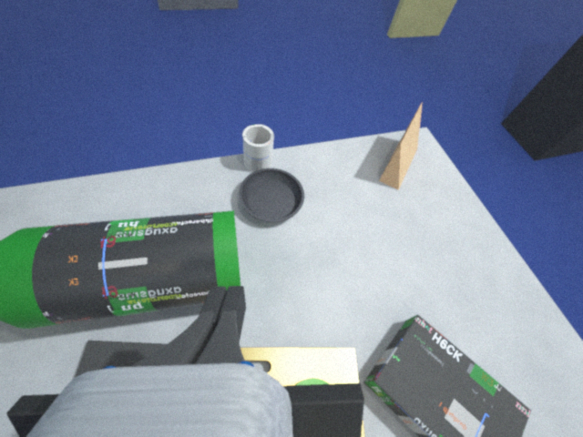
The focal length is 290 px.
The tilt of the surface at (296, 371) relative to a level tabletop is 0°.
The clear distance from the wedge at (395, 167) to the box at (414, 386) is 0.140 m.
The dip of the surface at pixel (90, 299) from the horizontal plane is 55°.
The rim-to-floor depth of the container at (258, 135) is 0.035 m.
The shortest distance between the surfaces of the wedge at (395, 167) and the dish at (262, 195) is 0.092 m.
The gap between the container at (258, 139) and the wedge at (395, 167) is 0.121 m.
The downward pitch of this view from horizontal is 58°.
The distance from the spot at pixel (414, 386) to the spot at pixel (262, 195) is 0.202 m.
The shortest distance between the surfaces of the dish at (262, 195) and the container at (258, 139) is 0.006 m.
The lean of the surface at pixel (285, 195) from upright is 90°.
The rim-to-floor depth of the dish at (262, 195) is 0.010 m.
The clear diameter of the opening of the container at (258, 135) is 0.025 m.
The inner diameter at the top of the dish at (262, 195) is 0.058 m.
